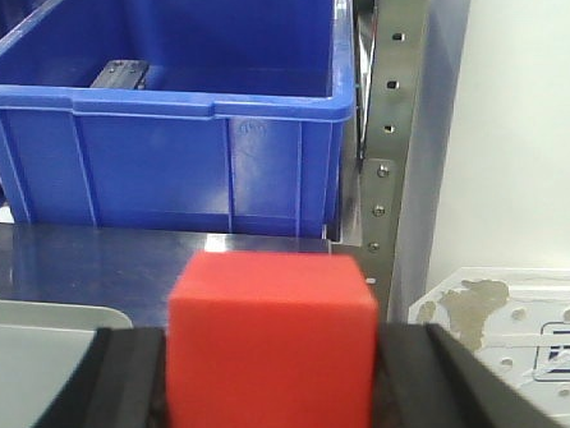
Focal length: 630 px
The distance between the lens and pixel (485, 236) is 0.80 meters.
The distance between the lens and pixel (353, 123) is 0.74 meters.
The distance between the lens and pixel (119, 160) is 0.56 meters.
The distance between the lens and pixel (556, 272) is 0.81 meters.
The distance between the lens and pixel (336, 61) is 0.58 meters.
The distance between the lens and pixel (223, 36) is 0.92 meters.
